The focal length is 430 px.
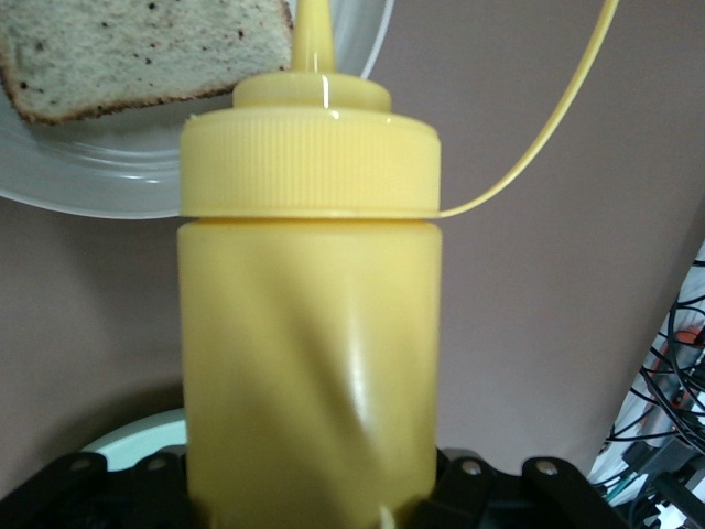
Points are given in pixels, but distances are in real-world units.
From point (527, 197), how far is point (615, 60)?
0.097 metres

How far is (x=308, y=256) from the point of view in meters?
0.078

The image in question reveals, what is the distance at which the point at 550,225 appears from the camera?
0.319 metres

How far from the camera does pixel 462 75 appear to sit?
0.229m

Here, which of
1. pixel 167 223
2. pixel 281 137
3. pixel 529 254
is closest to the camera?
pixel 281 137

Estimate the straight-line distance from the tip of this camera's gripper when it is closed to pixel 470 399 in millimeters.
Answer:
273

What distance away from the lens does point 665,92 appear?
0.966 ft

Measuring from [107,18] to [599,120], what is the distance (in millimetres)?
286

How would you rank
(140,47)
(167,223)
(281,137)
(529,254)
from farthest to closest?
(529,254), (167,223), (140,47), (281,137)

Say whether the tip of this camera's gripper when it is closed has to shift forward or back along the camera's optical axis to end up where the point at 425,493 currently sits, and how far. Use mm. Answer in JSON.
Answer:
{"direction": "back", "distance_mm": 68}

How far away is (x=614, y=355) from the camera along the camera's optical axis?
1.547ft

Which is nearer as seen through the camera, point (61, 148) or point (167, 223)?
point (61, 148)

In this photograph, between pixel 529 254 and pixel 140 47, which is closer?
pixel 140 47

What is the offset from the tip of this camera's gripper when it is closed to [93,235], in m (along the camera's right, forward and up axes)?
(-0.113, 0.036, 0.074)

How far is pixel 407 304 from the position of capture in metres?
0.086

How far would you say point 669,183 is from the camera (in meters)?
0.349

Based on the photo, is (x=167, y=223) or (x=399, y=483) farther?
(x=167, y=223)

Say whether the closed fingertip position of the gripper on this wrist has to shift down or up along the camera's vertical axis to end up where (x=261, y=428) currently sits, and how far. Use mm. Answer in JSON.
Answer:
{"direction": "up", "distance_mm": 29}

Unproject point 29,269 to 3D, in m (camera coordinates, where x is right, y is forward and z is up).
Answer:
(-0.151, 0.195, -0.001)

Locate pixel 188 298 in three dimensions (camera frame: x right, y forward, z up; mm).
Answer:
(-34, 88, -7)

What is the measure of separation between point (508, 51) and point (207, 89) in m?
0.163

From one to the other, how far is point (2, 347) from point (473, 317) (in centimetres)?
29.8

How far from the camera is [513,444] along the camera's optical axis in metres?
0.486

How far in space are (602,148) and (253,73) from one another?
24.8 centimetres

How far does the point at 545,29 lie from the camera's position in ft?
0.768

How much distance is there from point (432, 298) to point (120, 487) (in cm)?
8.7

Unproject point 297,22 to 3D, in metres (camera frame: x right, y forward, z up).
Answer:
(-0.013, 0.096, 0.055)
